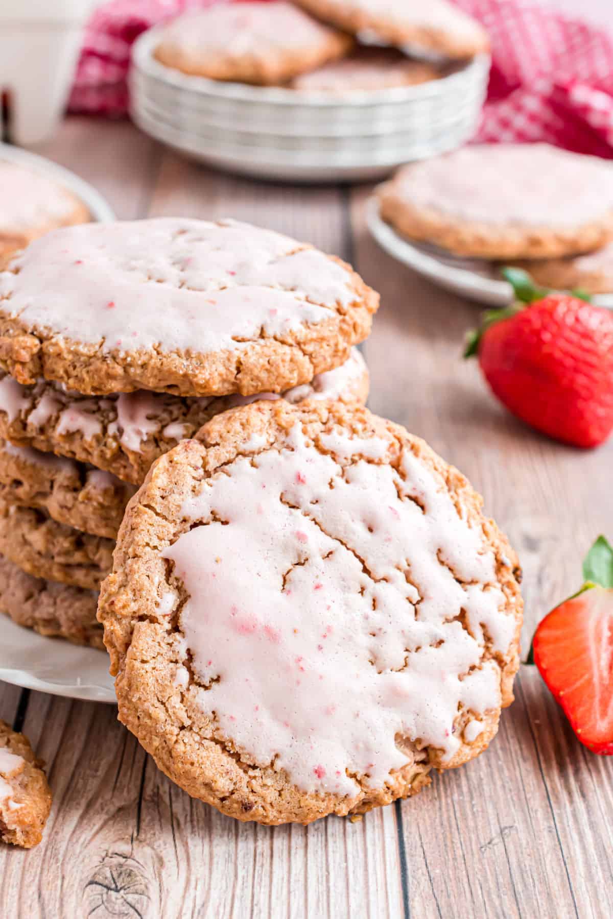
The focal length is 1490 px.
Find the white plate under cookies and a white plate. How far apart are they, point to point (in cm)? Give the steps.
White plate under cookies: pixel (303, 120), depth ≈ 66.3 cm
White plate: pixel (308, 104), depth ≈ 65.7 cm
Gap across the image ≈ 0.6 cm
Depth gap = 66.3 - 65.7 = 0.6 cm
Straight-line distance = sqrt(gap across the image^2 + depth gap^2) = sqrt(0.6^2 + 0.6^2) = 0.8 cm
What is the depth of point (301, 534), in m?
0.421
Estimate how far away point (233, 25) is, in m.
0.678
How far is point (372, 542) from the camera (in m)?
0.425
